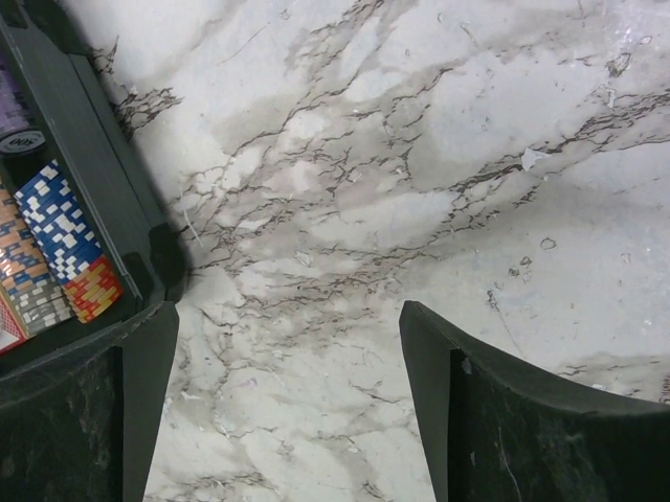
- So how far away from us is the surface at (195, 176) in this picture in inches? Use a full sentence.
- In camera coordinates, the surface at (195, 176) has a depth of 10.6 in.
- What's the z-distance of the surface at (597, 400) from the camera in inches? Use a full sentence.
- From the lens, the surface at (597, 400) is about 2.8 in away.
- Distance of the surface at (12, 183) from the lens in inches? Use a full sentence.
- Seen from the camera, the surface at (12, 183) lies at a depth of 10.2 in.
